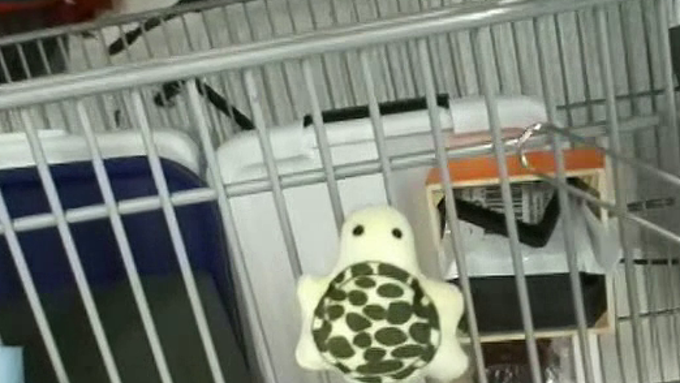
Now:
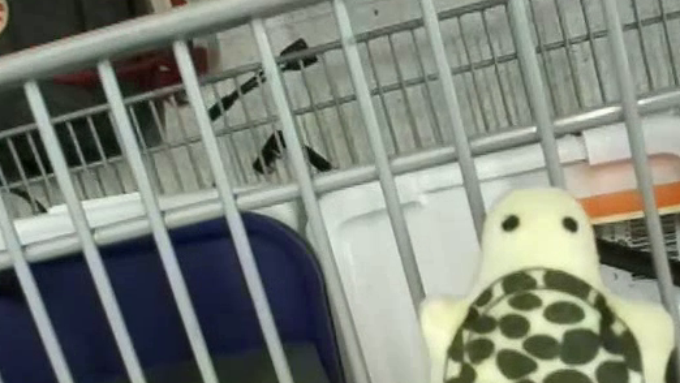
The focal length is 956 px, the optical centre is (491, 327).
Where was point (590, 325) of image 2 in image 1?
[407, 299]
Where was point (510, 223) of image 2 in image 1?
[358, 230]
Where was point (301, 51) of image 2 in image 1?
[203, 0]
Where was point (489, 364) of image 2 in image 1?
[340, 321]
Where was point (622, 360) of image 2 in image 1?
[426, 322]
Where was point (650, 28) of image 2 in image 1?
[523, 4]
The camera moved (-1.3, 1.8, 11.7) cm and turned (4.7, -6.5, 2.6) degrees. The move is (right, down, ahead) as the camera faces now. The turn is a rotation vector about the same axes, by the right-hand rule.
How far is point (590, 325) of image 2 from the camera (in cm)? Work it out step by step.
Same point in image 1: (407, 299)
Lens distortion: small
Corrected for the turn = (407, 299) rotated by (-4.7, 6.5, -2.6) degrees = (516, 379)
Shift in x = 516 - 590 = -74 px
Pixels from centre = 516 - 491 = 25 px
Depth = (focal length × move right - pixels from centre × move ahead) / shift = (956 × (-1.3) - 25 × 11.7) / (-74) = (-1242.8 - 292.5) / (-74) = -1535.3 / (-74) = 20.7 cm
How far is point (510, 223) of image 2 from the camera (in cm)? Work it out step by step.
Same point in image 1: (358, 230)
Lens distortion: small
Corrected for the turn = (358, 230) rotated by (-4.7, 6.5, -2.6) degrees = (465, 313)
Shift in y = 313 - 223 = 90 px
Pixels from centre = 313 - 327 = -14 px
Depth = (focal length × move down - pixels from centre × move ahead) / shift = (956 × 1.8 - (-14) × 11.7) / 90 = (1720.8 - (-163.8)) / 90 = 1884.6 / 90 = 20.9 cm
